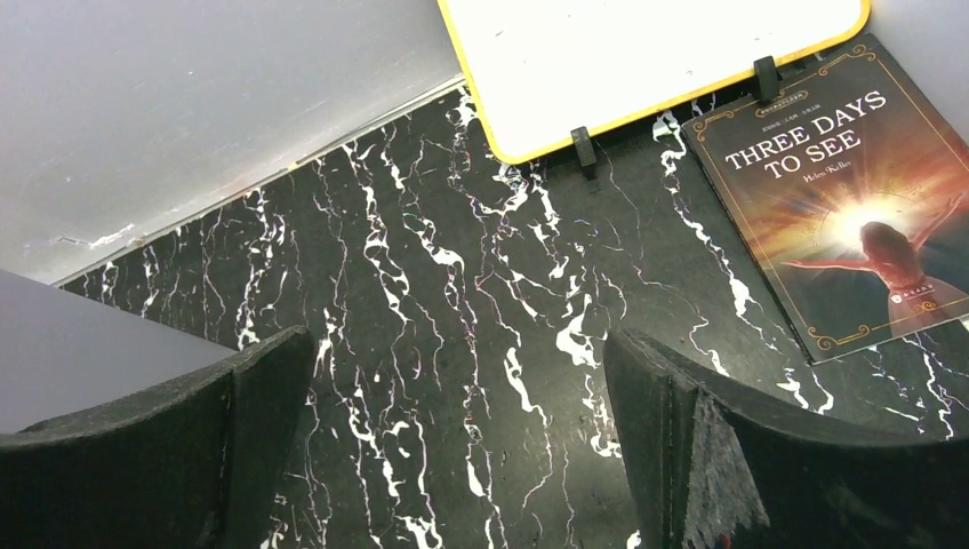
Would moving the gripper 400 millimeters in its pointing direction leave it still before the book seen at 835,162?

No

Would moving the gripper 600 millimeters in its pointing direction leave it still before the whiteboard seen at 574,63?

No

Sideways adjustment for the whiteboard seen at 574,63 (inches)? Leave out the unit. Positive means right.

3.4

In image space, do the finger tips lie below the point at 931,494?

No

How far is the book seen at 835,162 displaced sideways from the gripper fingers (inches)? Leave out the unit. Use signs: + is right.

10.6

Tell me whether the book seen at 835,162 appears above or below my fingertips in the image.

Above

